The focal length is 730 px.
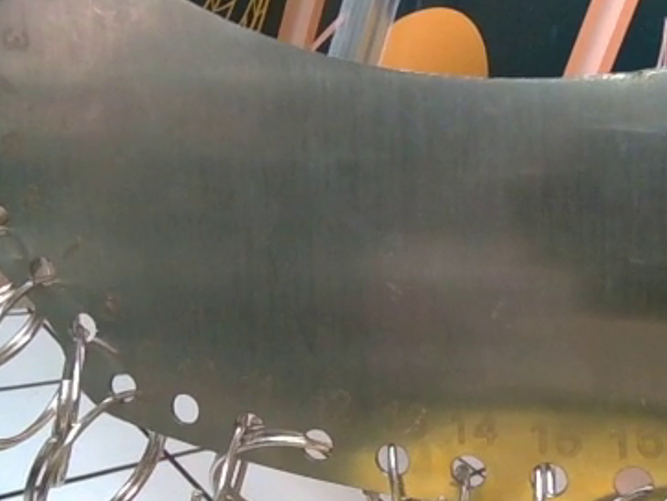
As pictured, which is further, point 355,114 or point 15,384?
point 15,384

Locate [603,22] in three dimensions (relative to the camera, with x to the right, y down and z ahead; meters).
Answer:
(0.229, -0.194, 0.608)

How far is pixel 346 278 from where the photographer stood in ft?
0.283

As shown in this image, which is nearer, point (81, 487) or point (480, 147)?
point (480, 147)

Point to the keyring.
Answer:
(467, 476)

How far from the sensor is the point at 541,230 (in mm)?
79

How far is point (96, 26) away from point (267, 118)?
0.084 ft

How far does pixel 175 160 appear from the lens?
0.301 feet

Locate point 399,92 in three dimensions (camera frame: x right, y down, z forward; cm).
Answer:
(0.8, -1.8, 8.3)

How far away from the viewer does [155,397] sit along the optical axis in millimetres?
98

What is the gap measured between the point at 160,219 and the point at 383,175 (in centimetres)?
2.9

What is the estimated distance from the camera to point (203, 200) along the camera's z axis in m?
0.091

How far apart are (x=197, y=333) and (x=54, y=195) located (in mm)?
26

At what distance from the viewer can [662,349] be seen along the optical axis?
0.076 meters

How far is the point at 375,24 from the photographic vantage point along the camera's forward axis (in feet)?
2.550

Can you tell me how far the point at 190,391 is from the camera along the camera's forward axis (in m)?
0.096

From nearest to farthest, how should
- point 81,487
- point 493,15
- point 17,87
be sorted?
point 17,87, point 81,487, point 493,15

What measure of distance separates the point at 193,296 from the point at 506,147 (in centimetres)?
4.2
